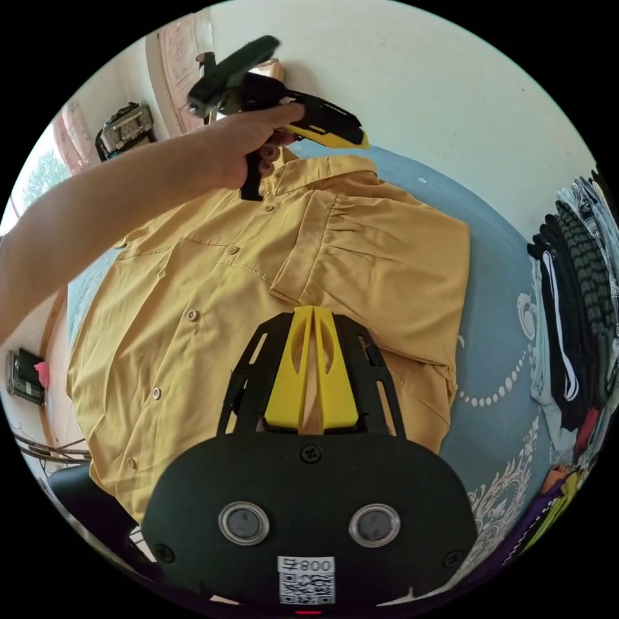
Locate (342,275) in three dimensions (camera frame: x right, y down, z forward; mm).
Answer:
(34, -44, 200)

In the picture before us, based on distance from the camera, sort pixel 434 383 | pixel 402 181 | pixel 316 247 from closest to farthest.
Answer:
pixel 434 383
pixel 316 247
pixel 402 181

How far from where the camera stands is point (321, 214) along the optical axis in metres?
0.23

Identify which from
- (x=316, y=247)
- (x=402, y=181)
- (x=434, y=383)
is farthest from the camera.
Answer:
(x=402, y=181)

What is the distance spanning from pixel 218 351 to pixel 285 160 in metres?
0.36

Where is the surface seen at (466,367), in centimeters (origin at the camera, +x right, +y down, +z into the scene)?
(19.0, 6.6, 16.7)

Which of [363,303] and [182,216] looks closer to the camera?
[363,303]

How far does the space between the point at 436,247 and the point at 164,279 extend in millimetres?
413

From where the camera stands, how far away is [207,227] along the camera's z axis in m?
0.25

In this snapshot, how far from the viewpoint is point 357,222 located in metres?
0.23

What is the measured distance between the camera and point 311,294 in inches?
7.55

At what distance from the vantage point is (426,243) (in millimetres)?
219

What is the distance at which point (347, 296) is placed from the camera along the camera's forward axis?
19.1 centimetres

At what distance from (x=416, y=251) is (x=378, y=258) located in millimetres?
63

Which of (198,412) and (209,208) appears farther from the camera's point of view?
(209,208)

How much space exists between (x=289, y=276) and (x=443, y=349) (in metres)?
0.19

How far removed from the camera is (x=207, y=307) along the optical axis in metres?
0.20

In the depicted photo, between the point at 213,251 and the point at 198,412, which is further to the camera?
the point at 213,251

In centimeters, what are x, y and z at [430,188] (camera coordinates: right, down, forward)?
(27.5, -29.1, 30.3)

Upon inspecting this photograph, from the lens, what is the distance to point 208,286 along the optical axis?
20.9cm

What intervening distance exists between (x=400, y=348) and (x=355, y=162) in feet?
0.98

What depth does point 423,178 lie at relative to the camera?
322 millimetres

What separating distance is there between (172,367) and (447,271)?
37.3 centimetres
